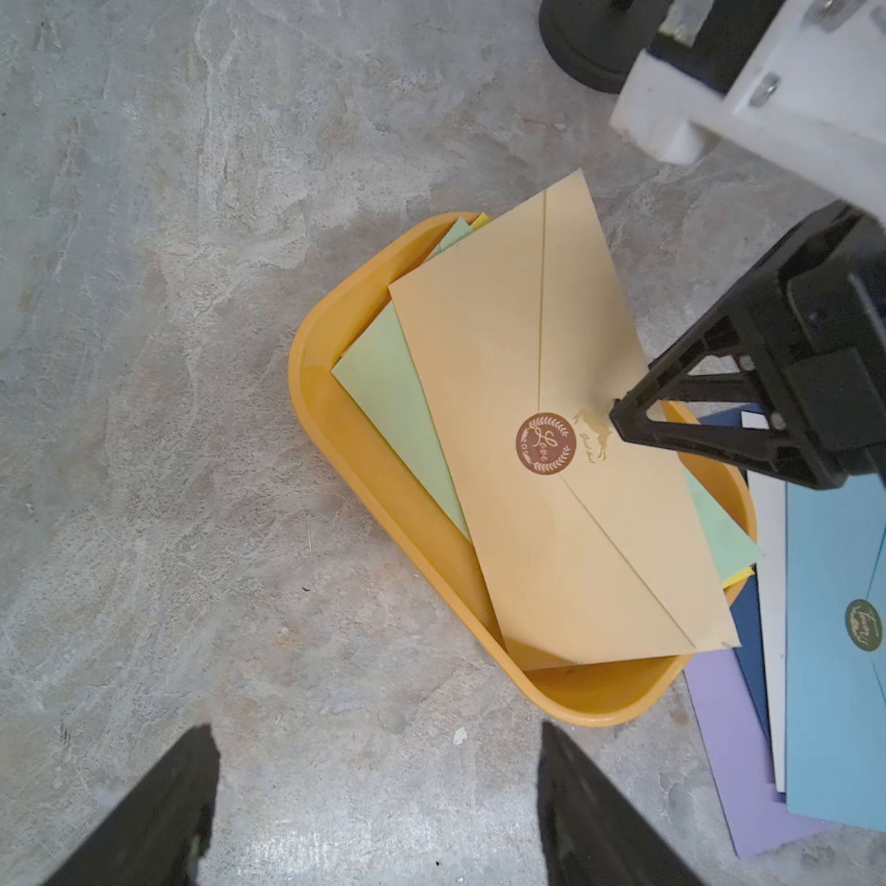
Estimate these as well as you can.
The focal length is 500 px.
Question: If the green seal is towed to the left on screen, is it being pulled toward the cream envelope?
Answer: yes

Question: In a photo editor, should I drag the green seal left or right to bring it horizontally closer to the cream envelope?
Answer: left

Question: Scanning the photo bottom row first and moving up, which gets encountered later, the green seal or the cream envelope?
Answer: the cream envelope

